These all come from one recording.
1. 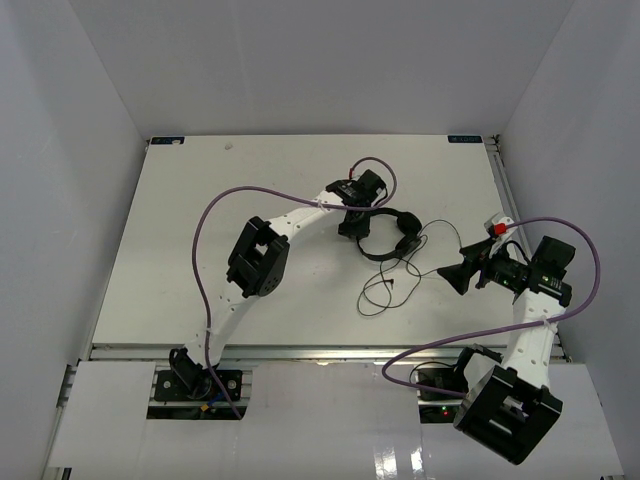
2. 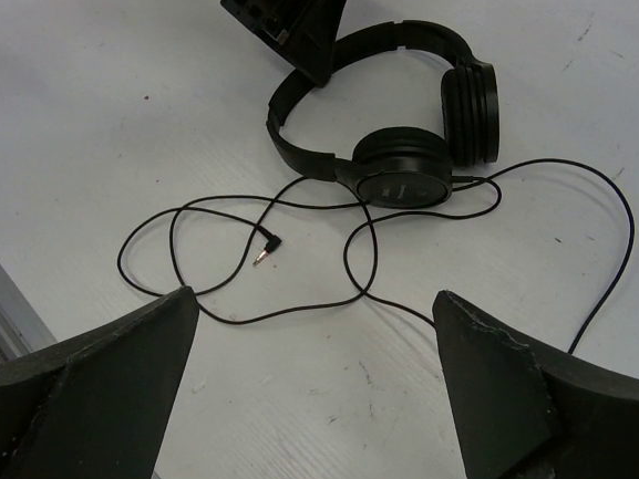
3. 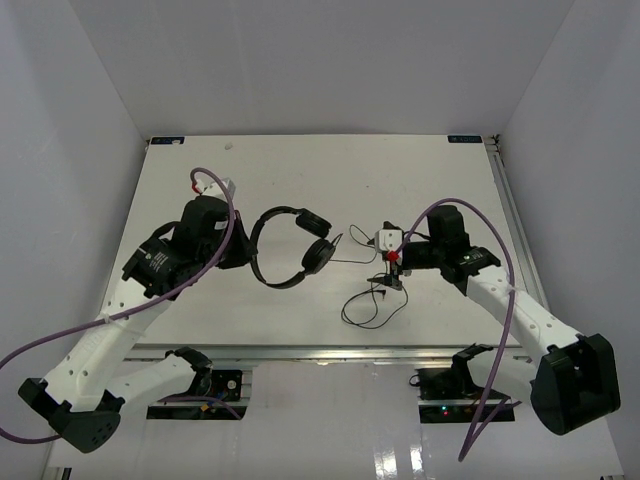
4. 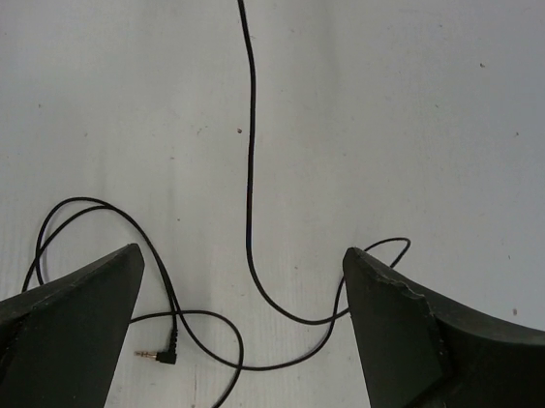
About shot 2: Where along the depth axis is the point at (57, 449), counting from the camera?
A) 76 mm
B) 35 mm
A)
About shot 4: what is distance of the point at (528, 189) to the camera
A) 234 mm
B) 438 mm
B)
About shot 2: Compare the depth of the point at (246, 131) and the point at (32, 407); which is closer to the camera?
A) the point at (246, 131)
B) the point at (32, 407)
B)
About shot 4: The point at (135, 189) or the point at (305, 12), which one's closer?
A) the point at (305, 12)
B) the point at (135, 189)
B)
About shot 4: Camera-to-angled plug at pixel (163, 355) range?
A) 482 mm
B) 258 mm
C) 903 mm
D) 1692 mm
B)
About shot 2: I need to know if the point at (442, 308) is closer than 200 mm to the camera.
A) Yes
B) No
A)
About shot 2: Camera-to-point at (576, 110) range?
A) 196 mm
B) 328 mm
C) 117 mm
B)
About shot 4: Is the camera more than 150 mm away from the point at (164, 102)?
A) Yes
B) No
A)
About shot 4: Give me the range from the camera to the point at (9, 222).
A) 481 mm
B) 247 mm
B)
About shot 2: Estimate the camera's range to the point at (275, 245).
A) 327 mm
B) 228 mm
A)
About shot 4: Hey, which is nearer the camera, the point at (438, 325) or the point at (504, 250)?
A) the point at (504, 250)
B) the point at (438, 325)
B)
